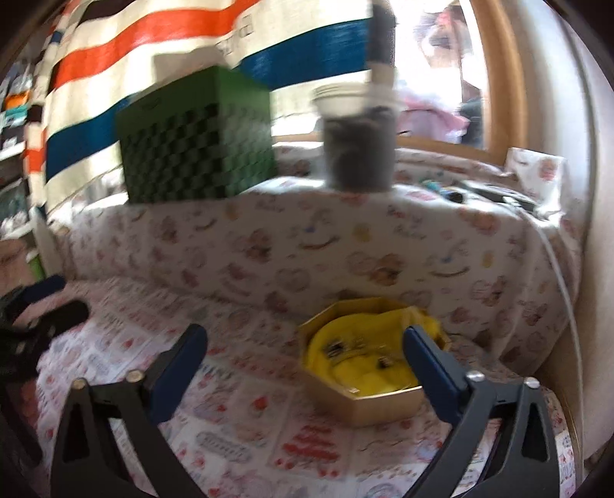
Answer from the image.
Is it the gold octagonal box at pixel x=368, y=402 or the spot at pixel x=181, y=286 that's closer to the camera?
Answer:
the gold octagonal box at pixel x=368, y=402
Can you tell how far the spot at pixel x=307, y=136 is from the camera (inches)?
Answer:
12.7in
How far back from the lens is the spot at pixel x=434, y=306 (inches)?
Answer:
8.7in
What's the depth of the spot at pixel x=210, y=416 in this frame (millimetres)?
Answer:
147mm
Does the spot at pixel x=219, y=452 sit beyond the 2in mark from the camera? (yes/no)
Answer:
yes
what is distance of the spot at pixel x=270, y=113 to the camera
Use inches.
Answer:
10.4in
